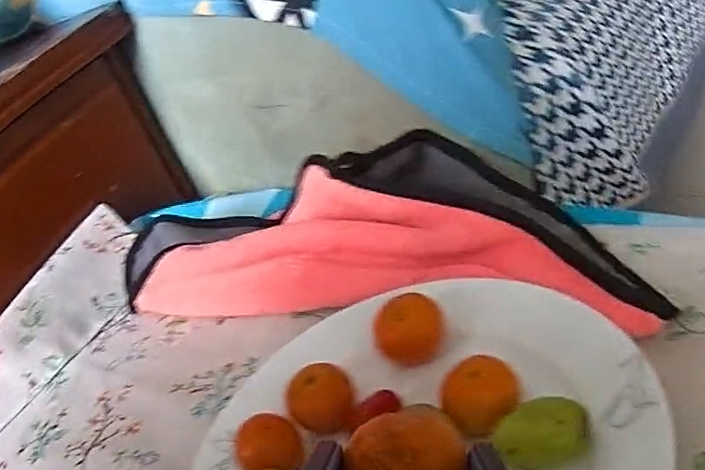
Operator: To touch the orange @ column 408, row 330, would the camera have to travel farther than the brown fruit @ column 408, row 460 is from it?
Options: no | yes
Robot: yes
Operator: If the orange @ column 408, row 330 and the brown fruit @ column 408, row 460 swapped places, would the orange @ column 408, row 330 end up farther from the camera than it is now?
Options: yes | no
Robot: no
